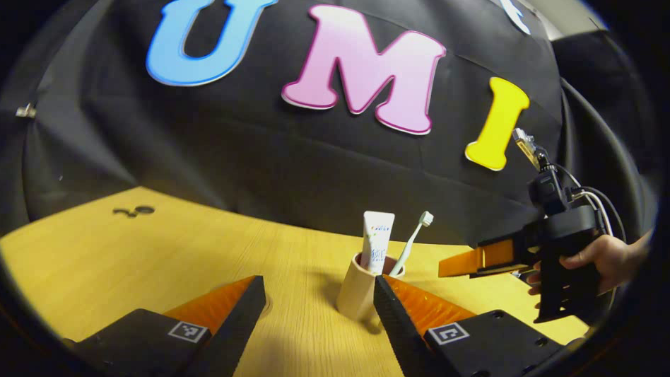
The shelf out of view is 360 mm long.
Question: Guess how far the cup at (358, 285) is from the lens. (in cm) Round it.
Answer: About 26 cm

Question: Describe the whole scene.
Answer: A wooden surface stands in front of a dark backdrop decorated with large colourful letters. A few upright items are grouped together on the surface, with orange and black gripper jaws in the foreground. On the right, a hand holds another black and orange device.

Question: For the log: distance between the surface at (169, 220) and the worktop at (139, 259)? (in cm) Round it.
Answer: About 18 cm

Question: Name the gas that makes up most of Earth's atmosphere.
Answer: Nitrogen

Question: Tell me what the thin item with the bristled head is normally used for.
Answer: It is normally used for cleaning teeth.

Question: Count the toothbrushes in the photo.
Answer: One toothbrush

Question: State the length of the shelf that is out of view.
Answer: The shelf is 360 mm long.

